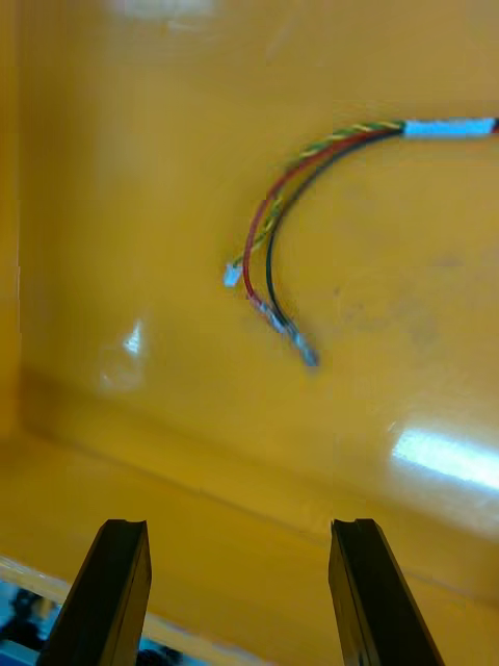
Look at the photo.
**Question:** Who's closer to the camera, the spot at x=314, y=179 or the spot at x=195, y=437?
**Answer:** The spot at x=314, y=179

**Question:** Tell me the distance between the camera and the spot at x=322, y=567. (in mm)
**Answer:** 208 millimeters

**Question:** Please tell me the depth of the spot at x=282, y=196 as seen from the camera. (in mm)
**Answer:** 143 millimeters

**Question:** Check: the spot at x=286, y=26 nearer than 230 millimeters to camera? Return a boolean.
**Answer:** True

**Question:** Find the depth of the spot at x=455, y=456. (in mm)
**Answer:** 177 millimeters

**Question:** distance camera the spot at x=352, y=247
(in mm)
**Answer:** 146 millimeters

**Question:** How far do you reckon the spot at x=455, y=456 is from the spot at x=282, y=196 (mm)?
**Answer:** 133 millimeters

